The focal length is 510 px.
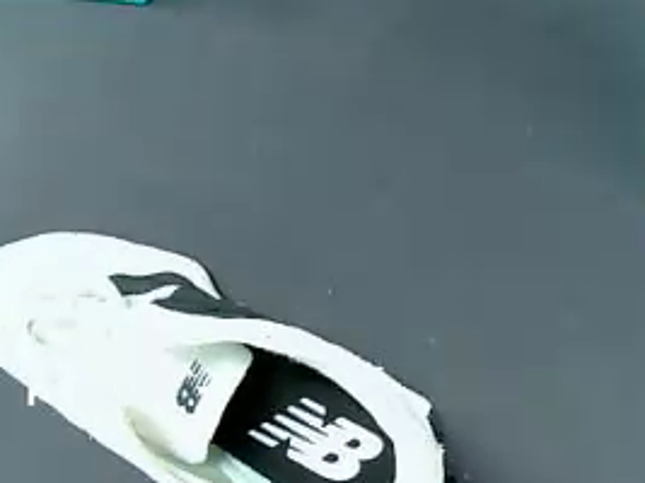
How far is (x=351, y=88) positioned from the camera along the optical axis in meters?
0.336

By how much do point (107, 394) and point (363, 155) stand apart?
20.4 centimetres

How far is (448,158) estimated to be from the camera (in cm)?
31.3

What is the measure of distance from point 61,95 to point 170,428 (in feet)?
0.987

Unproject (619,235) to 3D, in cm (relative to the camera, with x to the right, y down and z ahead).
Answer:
(18.9, -1.5, 28.9)

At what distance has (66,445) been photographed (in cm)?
27.0

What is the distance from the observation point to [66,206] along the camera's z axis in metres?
0.327

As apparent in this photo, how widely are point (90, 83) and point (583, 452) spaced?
43.1cm

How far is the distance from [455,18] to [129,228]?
27.8cm

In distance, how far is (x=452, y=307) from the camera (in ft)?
0.920

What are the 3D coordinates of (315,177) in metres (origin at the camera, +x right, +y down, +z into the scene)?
(-0.004, -0.040, 0.315)

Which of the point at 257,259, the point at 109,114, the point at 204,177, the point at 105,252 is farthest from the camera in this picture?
the point at 109,114

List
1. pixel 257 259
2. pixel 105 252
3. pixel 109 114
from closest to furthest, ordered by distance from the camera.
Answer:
pixel 105 252 → pixel 257 259 → pixel 109 114

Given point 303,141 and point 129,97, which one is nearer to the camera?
point 303,141

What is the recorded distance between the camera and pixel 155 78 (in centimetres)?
35.6

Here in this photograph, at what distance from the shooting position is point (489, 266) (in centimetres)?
28.7

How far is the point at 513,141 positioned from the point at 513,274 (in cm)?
9.2

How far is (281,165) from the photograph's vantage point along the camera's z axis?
320 millimetres

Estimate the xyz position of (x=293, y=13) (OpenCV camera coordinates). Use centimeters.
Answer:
(-2.2, -18.0, 36.6)

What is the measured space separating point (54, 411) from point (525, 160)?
0.341 metres

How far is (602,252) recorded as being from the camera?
28.6 cm

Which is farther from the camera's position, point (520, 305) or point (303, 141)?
point (303, 141)

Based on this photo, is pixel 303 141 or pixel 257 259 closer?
pixel 257 259
